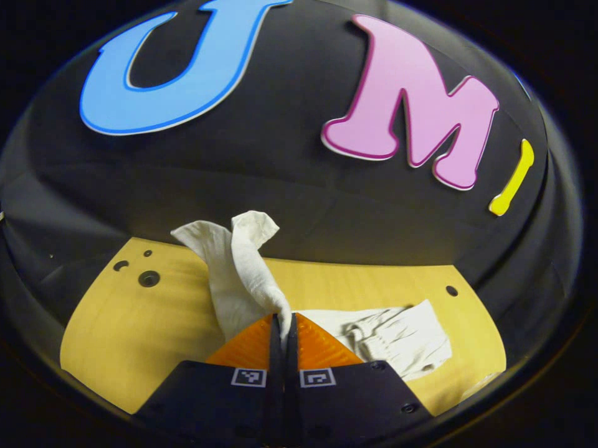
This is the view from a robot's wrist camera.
How far from the camera would you say the point at column 273, row 103 is? A rough figure will do. Don't use digits.
=> Eight inches
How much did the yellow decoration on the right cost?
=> I can't tell its price from the photo.
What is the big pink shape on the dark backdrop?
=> It is a decorative letter M with a darker pink edge.
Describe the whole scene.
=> A gripper with orange parts and small black-and-white markers is holding a piece of whitish cloth over a light wooden surface. Behind it is a black backdrop with large colourful shapes in blue, pink and yellow. The view is curved and dark at the corners, as with a wide-angle lens.
Find the depth of the point at column 240, row 190. A rough figure will do. Don't use digits.
=> Twelve inches
Work out whether the point at column 400, row 127 or the spot at pixel column 385, row 339 is the more distant one.
=> The spot at pixel column 385, row 339
For this image, determine the depth of the point at column 244, row 234. A rough figure will do. Don't use digits.
=> Seven inches
